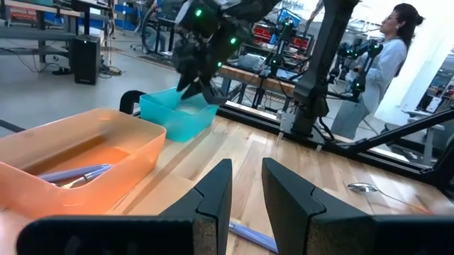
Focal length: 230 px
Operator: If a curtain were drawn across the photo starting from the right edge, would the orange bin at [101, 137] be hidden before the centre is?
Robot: no
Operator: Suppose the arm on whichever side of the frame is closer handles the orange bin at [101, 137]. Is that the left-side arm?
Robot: yes
